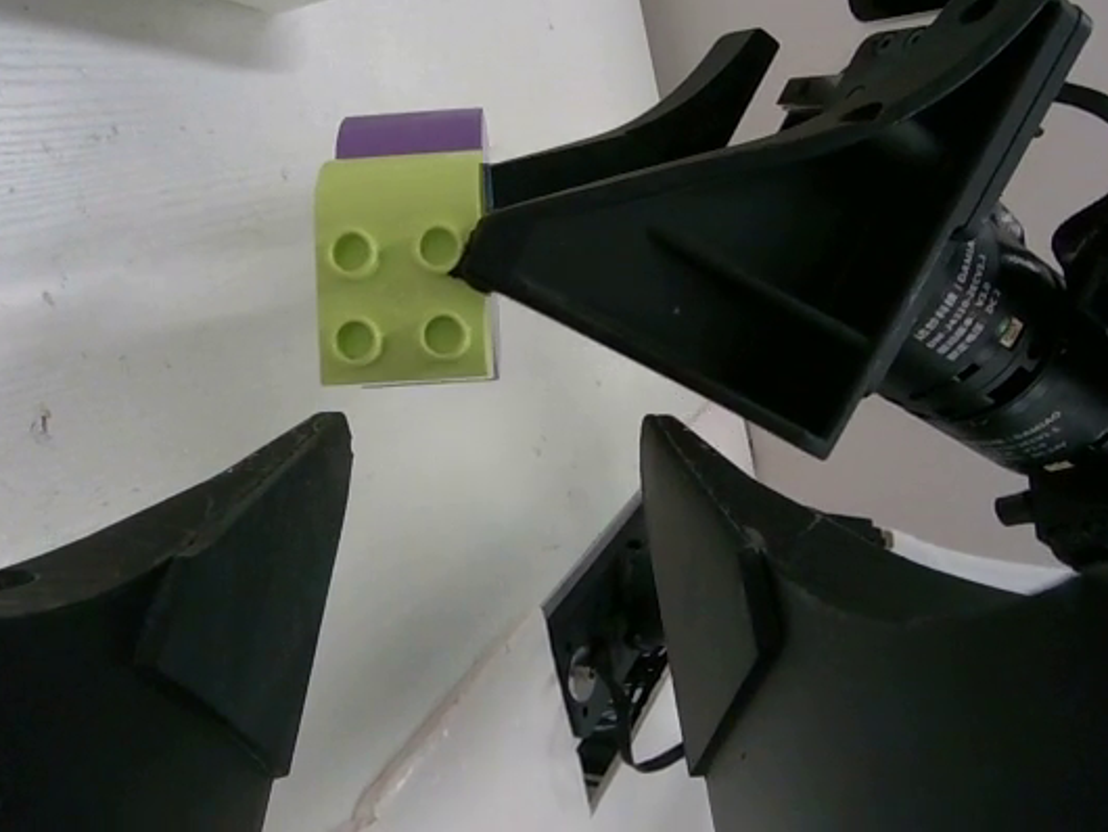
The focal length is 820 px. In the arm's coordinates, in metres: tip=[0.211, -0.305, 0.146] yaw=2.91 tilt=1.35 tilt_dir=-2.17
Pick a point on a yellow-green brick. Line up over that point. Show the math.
Yellow-green brick: at (396, 216)
Spot straight below the gripper: (67, 476)
Offset right in the image ≈ -0.015 m, ignoring height (the point only appears right of the landing spot because of the viewpoint)
Offset up in the image ≈ 0.040 m
Image right, in the arm's axes = (cos(yaw), sin(yaw)) = (cos(2.91), sin(2.91)) = (-0.973, 0.230)
Image up, in the arm's axes = (-sin(yaw), cos(yaw)) = (-0.230, -0.973)
Move = offset right × image right + offset up × image up = -0.015 × (-0.973, 0.230) + 0.040 × (-0.230, -0.973) = (0.005, -0.042) m
Target = tip + move = (0.211, -0.305) + (0.005, -0.042) = (0.216, -0.347) m
Length of the move = √(0.005² + (-0.042)²) = 0.042 m
Lined up to begin with (within 0.02 m)? 0.042 ≥ 0.02, so no
